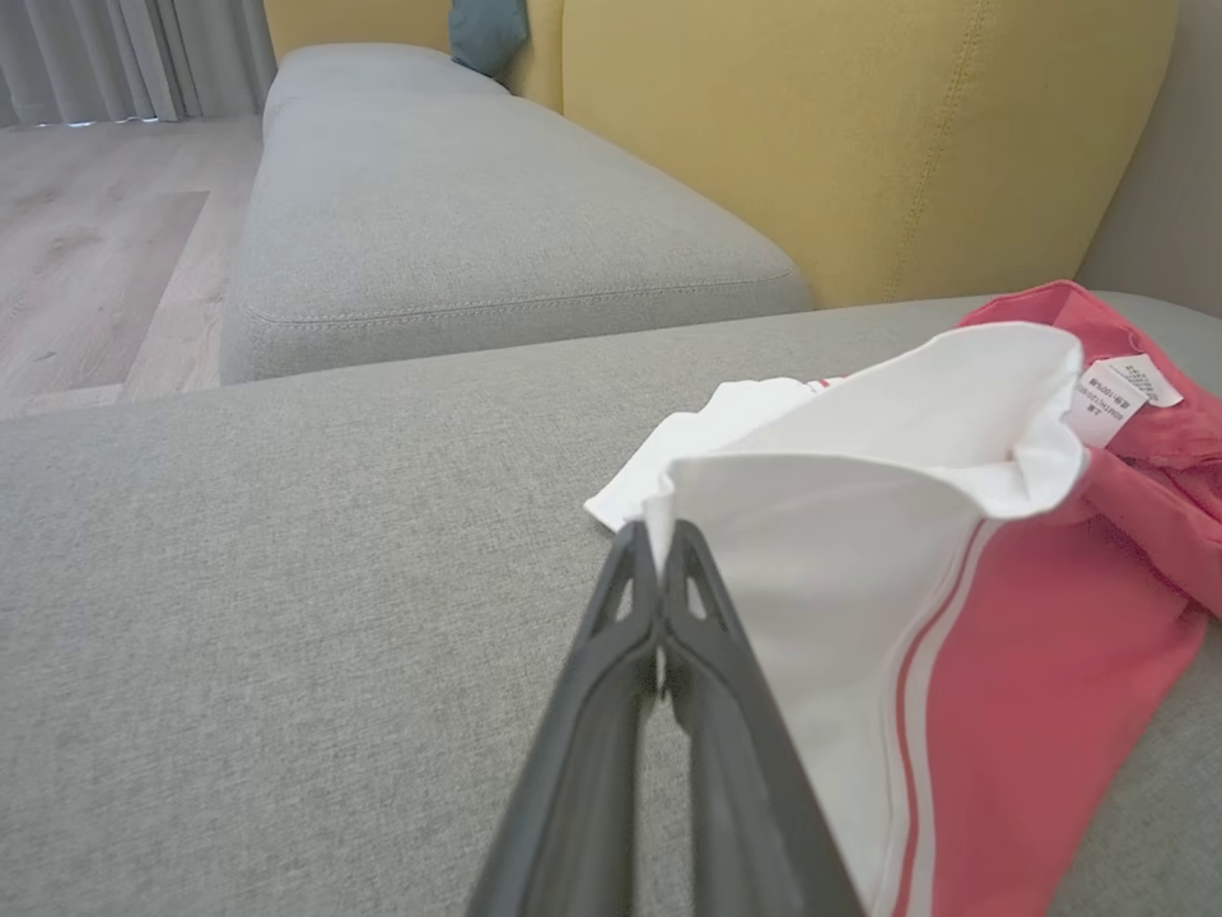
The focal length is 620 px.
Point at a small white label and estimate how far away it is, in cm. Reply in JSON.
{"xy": [1134, 367], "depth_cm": 24.2}
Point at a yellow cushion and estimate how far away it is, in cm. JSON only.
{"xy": [908, 131], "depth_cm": 56.1}
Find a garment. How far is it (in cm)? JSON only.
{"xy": [1044, 645], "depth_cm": 20.0}
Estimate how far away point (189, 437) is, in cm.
28.1
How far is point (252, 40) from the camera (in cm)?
266.5
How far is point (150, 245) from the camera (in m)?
1.454
